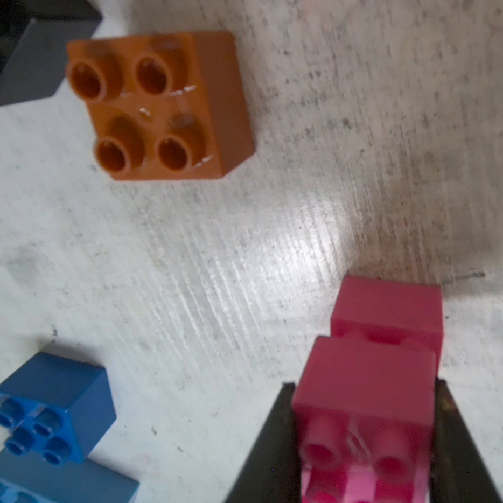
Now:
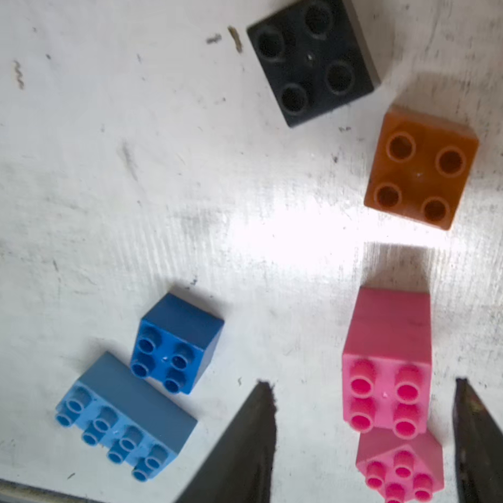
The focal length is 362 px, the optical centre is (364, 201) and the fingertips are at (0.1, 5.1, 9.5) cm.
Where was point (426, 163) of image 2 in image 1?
[131, 91]
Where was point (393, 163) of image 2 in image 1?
[92, 108]
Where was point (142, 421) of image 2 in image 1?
[63, 500]
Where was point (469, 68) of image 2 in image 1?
out of view
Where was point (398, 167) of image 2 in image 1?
[102, 112]
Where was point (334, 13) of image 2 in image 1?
out of view
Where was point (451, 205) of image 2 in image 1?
[190, 140]
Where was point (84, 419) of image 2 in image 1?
out of view
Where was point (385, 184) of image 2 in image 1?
[100, 142]
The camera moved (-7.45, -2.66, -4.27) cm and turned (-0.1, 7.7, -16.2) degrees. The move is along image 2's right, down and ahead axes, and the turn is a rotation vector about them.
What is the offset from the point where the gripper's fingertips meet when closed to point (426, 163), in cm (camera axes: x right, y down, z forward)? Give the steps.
Match in image 1: (131, 91)
Lens distortion: small
Without the rotation = (131, 91) rotated by (0.1, -7.7, 16.2) degrees = (102, 6)
Shift in x = 102 - 426 = -324 px
Pixels from centre = 102 - 364 = -262 px
Depth = (focal length * move right - pixels from centre * move ahead) / shift = (362 * (-7.45) - (-262) * (-4.27)) / (-324) = (-2696.9 - 1118.74) / (-324) = -3815.64 / (-324) = 11.8 cm
Right of the camera = (x - centre x) * depth / focal length = (426 - 364) * 11.8 / 362 = 2.0 cm
Down from the camera = (y - centre y) * depth / focal length = (163 - 201) * 11.8 / 362 = -1.2 cm
From the fingertips = (right, down, depth) - fingertips = (2.0, -1.2, 11.8) - (0.1, 5.1, 9.5) = (1.9, -6.3, 2.3) cm
Is that point where the fingertips would close? no
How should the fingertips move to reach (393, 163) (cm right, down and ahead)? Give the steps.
Match in image 1: (92, 108)
Lens distortion: small
Without the rotation = (92, 108) rotated by (0.1, -7.7, 16.2) degrees = (51, 9)
Shift in x = 51 - 393 = -342 px
Pixels from centre = 51 - 364 = -313 px
Depth = (focal length * move right - pixels from centre * move ahead) / shift = (362 * (-7.45) - (-313) * (-4.27)) / (-342) = (-2696.9 - 1336.51) / (-342) = -4033.41 / (-342) = 11.8 cm
Right of the camera = (x - centre x) * depth / focal length = (393 - 364) * 11.8 / 362 = 0.9 cm
Down from the camera = (y - centre y) * depth / focal length = (163 - 201) * 11.8 / 362 = -1.2 cm
From the fingertips = (right, down, depth) - fingertips = (0.9, -1.2, 11.8) - (0.1, 5.1, 9.5) = (0.8, -6.3, 2.3) cm
Is that point where the fingertips would close? no
